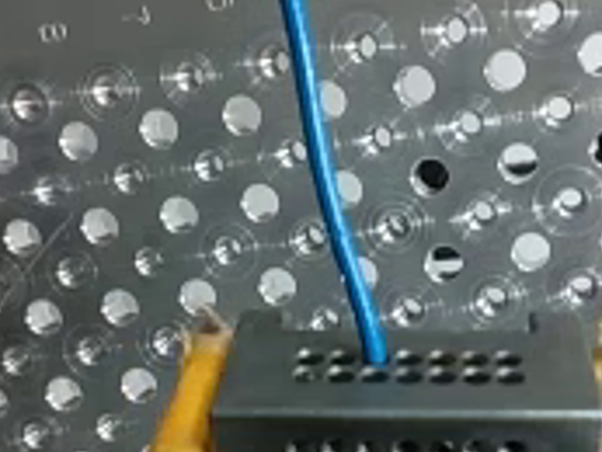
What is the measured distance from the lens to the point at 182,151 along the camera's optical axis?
24.9 cm

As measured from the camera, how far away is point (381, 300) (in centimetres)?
24.3

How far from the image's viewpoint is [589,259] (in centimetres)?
23.0

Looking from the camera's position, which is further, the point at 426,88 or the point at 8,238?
the point at 8,238

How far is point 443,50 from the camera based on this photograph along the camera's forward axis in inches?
9.05

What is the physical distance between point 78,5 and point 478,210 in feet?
0.336

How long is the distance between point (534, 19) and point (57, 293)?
13.1 centimetres

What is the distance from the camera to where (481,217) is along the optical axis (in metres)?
0.235

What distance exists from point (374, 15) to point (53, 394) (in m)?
0.124

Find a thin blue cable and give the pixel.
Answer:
[318,144]

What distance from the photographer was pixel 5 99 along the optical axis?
0.257m

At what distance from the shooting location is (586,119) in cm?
22.4

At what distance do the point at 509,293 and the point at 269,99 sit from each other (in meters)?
0.071

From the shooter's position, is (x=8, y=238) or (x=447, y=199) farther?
(x=8, y=238)

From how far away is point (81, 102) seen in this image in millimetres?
253

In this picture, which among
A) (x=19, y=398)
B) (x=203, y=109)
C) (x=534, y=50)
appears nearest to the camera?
(x=534, y=50)

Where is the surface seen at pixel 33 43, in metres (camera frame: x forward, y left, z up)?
(0.253, 0.061, 0.042)

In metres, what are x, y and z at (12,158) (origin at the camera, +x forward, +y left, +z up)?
(0.259, 0.068, 0.016)
